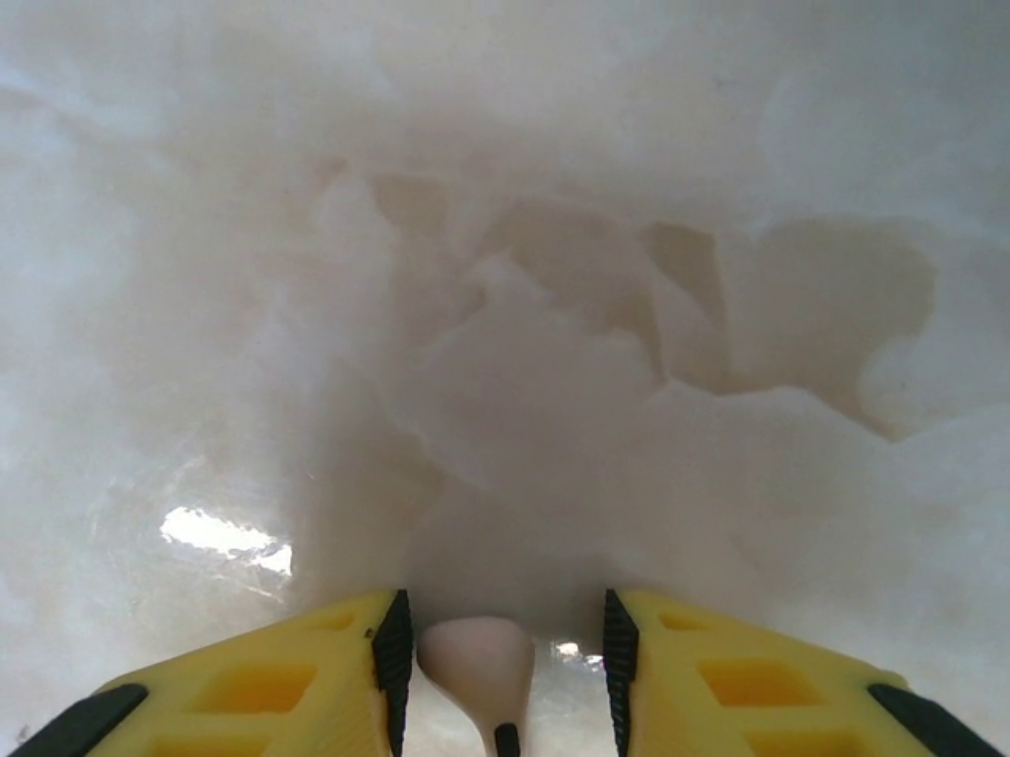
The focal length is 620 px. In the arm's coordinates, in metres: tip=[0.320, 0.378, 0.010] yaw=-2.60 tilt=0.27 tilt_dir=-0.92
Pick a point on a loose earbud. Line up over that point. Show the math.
Loose earbud: pixel (471, 653)
Where the gripper would land: (509, 619)
Gap right in the image ≈ -0.005 m
Gap up in the image ≈ 0.001 m
Image right, in the arm's axes = (cos(yaw), sin(yaw)) = (cos(-2.60), sin(-2.60)) = (-0.857, -0.516)
Image up, in the arm's axes = (-sin(yaw), cos(yaw)) = (0.516, -0.857)
Move = gap right × image right + gap up × image up = -0.005 × (-0.857, -0.516) + 0.001 × (0.516, -0.857) = (0.005, 0.002) m
Target = tip + move = (0.320, 0.378) + (0.005, 0.002) = (0.325, 0.380) m
Length of the move = √(0.005² + 0.002²) = 0.005 m
Lined up before moving (within 0.02 m)? 0.005 < 0.02, so yes
